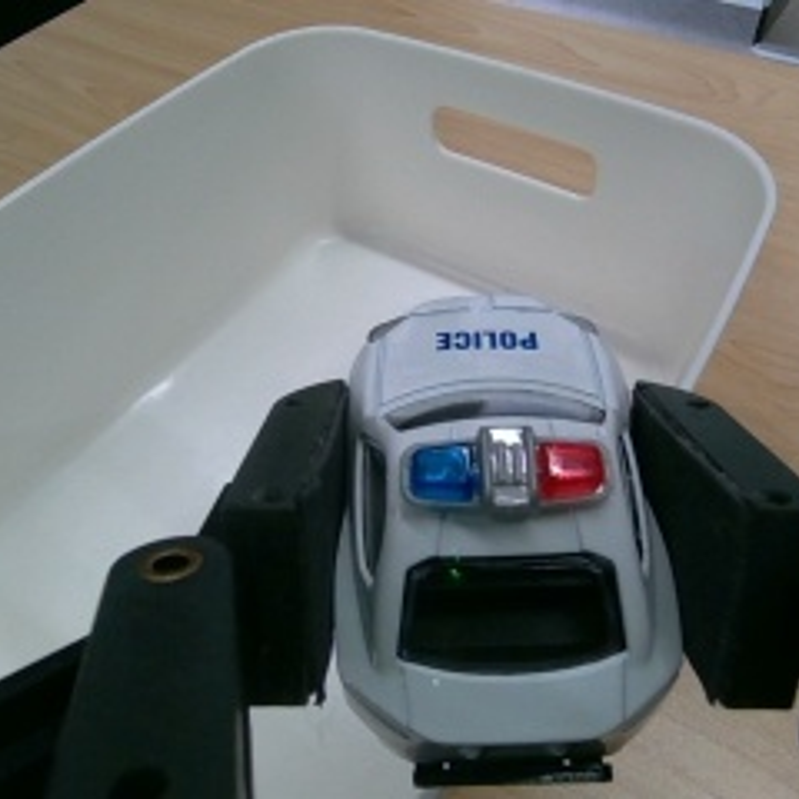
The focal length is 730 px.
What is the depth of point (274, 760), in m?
0.21
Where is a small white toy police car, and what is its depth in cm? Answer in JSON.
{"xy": [504, 580], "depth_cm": 8.0}
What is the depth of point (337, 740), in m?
0.21
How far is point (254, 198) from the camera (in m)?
0.30
